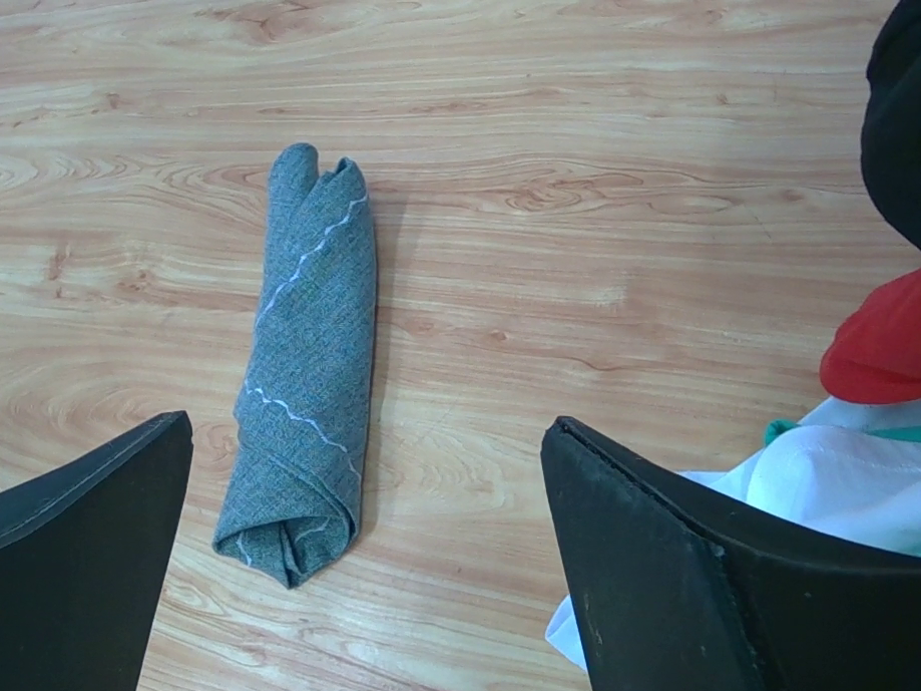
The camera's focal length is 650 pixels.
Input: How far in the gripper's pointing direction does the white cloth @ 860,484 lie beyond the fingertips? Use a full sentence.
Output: Ignoring sideways offset, the white cloth @ 860,484 is ahead of the fingertips along the approach axis by 0.039 m.
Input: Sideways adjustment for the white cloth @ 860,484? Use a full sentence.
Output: Taken left-right from the claw, the white cloth @ 860,484 is located 0.193 m to the right.
